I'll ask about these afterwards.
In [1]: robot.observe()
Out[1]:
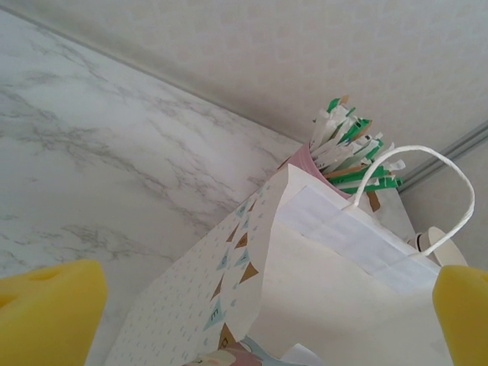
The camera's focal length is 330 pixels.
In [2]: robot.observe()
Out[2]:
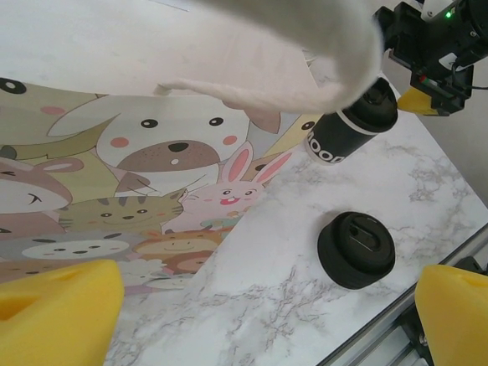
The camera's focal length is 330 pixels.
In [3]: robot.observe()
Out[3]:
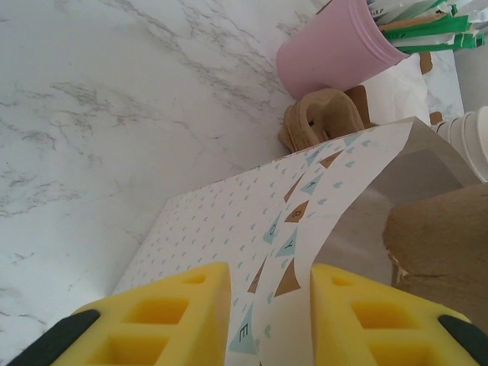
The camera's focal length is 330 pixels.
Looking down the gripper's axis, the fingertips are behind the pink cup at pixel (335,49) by 13 in.
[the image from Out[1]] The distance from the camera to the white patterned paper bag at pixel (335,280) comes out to 12 in.
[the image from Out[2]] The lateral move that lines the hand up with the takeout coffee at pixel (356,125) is 4 in right.
